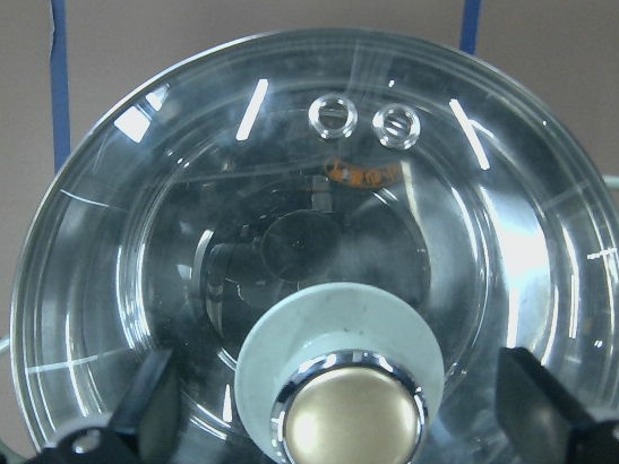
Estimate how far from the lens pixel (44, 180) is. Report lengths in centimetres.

Estimated at 31.7 cm.

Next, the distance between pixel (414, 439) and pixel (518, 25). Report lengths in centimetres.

26.7 cm

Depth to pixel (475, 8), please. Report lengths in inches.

I'd estimate 12.4 in.

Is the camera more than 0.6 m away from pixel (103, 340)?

No.

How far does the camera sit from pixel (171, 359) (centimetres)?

13.7 cm, roughly.

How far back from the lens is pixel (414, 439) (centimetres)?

I'd say 14.9 cm.

